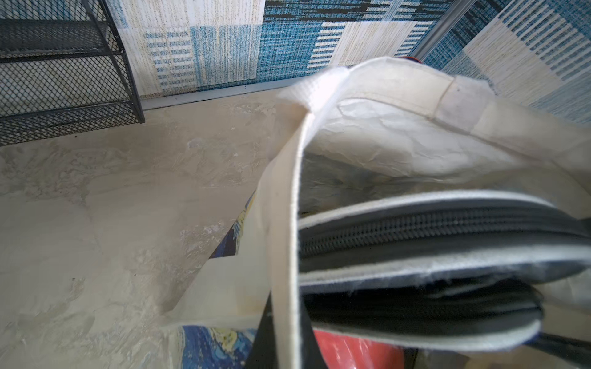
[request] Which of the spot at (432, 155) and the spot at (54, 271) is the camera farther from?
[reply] The farther one is the spot at (54, 271).
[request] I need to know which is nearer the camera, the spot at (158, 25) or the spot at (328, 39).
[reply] The spot at (158, 25), it seems.
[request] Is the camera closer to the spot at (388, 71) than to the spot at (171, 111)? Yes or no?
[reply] yes
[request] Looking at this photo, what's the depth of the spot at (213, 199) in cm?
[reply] The spot at (213, 199) sits about 33.0 centimetres away.
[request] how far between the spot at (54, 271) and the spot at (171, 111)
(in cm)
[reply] roughly 26.0 centimetres
